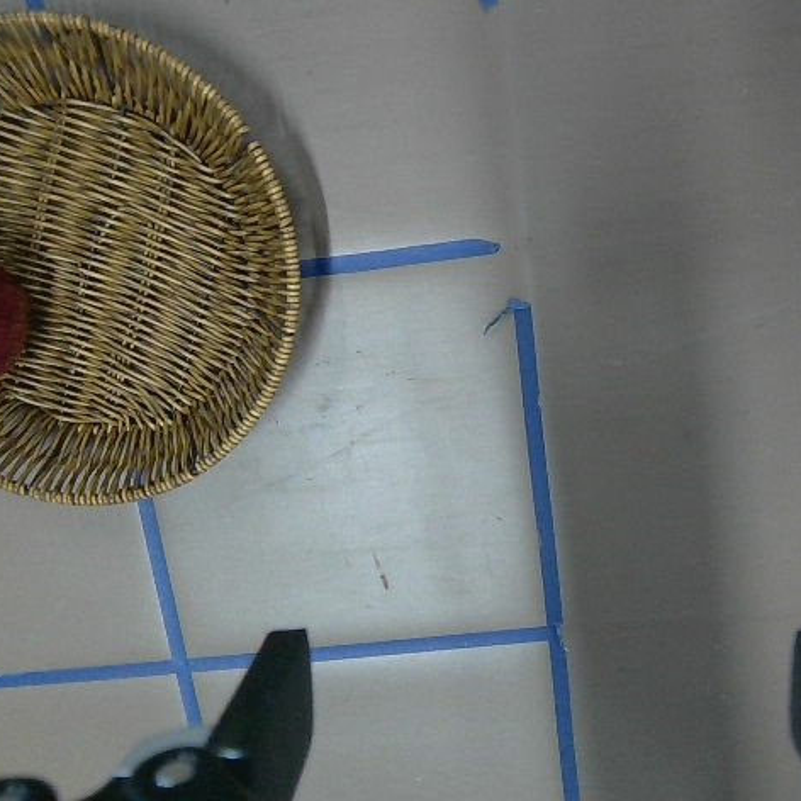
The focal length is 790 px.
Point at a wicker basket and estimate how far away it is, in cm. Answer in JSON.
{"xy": [85, 160], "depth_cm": 42.0}
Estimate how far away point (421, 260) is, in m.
0.43
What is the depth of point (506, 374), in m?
0.45
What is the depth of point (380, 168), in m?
0.42
